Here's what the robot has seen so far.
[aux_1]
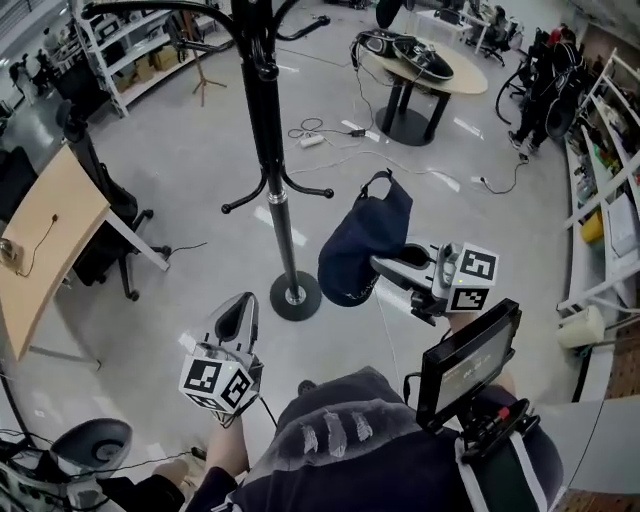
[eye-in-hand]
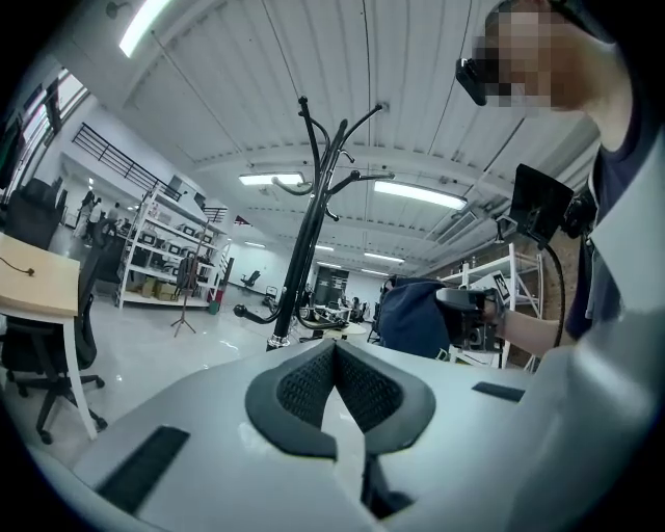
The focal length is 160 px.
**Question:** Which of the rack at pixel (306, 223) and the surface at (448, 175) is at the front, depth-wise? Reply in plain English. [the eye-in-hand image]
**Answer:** The rack at pixel (306, 223) is closest.

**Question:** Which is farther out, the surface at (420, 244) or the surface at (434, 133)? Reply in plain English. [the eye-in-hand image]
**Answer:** That would be the surface at (420, 244).

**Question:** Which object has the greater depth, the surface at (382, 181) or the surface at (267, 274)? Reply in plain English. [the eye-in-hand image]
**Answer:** The surface at (267, 274) sits farther back.

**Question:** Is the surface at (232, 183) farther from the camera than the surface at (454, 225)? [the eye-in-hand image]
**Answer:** yes

